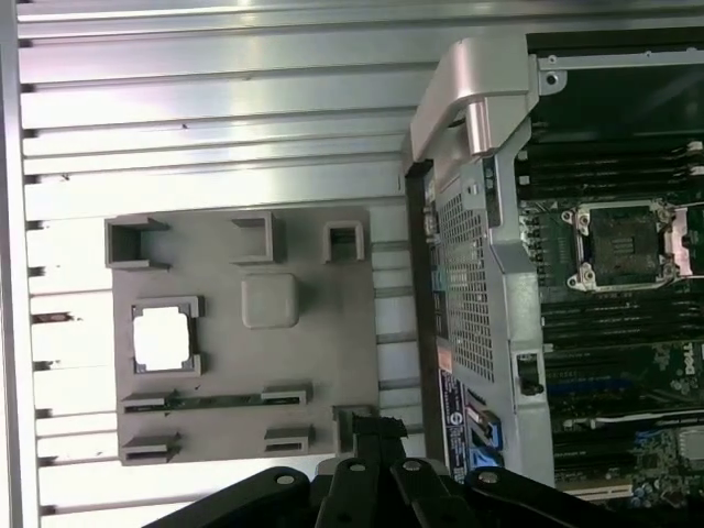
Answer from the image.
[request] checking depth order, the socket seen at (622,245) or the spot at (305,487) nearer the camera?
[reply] spot at (305,487)
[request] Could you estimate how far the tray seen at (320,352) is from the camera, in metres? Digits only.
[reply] 0.367
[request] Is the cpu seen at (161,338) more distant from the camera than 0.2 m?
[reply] Yes
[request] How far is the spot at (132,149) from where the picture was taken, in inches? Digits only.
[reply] 14.8
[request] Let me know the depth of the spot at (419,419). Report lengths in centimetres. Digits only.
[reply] 37.4
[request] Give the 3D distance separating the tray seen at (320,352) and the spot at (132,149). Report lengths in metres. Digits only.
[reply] 0.239
